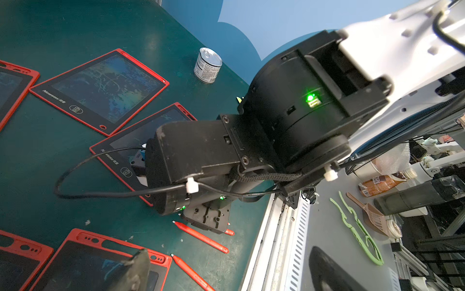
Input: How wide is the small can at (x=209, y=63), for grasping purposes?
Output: Around 7.0 cm
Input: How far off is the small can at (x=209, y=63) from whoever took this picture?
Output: Around 46.5 cm
